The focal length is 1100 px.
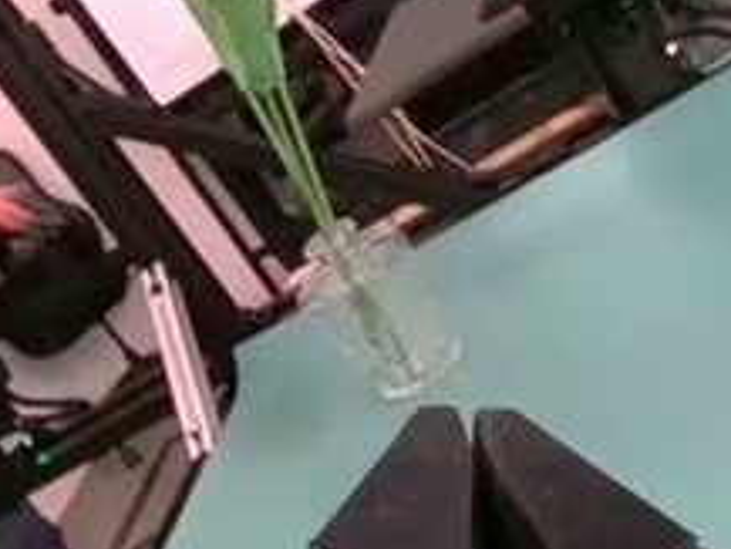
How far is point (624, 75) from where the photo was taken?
2.404ft

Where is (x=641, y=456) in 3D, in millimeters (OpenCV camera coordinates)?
(110, 72, 431)

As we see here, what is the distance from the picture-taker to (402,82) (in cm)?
115.0

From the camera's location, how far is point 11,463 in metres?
0.930

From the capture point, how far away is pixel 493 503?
87 millimetres

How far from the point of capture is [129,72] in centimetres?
367.2

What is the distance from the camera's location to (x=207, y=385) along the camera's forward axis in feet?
2.595

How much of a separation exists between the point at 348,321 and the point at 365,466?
9.9 cm

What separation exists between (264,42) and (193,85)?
320.7 centimetres

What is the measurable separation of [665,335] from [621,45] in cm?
29.1

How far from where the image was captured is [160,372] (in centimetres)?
90.8

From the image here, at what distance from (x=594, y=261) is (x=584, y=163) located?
15.2 centimetres

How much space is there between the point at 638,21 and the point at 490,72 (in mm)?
383

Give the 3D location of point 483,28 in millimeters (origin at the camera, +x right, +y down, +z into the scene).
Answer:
(120, -250, 1107)

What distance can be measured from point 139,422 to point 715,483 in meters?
0.593

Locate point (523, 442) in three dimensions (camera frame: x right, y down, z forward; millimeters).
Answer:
(14, 14, 94)

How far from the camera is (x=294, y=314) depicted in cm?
86.1

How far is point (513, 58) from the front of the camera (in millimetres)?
1083
